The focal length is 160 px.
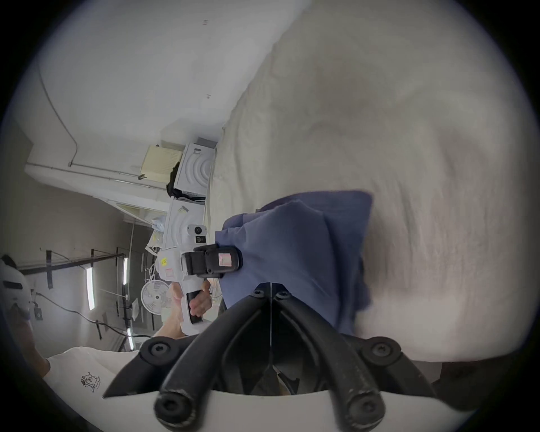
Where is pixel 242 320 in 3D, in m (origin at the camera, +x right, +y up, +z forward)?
(-0.013, -0.050, 0.066)

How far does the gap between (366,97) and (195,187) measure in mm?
1569

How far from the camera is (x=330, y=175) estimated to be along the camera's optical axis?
0.536 ft

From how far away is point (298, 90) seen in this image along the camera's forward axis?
233 millimetres

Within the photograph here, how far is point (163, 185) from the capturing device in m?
2.025

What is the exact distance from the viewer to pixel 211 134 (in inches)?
60.51

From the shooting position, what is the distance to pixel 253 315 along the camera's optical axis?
0.072 m

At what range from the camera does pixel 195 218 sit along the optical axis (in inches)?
54.93

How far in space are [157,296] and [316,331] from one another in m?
2.069

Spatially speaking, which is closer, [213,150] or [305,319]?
[305,319]

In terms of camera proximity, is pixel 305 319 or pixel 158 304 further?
pixel 158 304

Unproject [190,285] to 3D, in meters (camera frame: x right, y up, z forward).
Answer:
(-0.157, -0.137, 0.273)

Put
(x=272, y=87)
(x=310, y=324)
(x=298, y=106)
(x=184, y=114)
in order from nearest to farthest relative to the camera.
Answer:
(x=310, y=324) → (x=298, y=106) → (x=272, y=87) → (x=184, y=114)

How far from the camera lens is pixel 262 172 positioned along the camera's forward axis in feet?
1.056

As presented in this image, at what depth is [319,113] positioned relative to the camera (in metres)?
0.184

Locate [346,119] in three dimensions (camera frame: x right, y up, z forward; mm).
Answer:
(85, 107, 144)

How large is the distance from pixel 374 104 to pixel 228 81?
1.261 meters

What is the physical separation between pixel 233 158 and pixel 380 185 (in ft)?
1.784

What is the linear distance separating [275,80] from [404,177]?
441 millimetres

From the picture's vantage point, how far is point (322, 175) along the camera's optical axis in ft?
0.572

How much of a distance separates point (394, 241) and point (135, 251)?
21.098 feet

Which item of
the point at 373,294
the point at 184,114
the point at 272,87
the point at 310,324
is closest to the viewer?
the point at 310,324
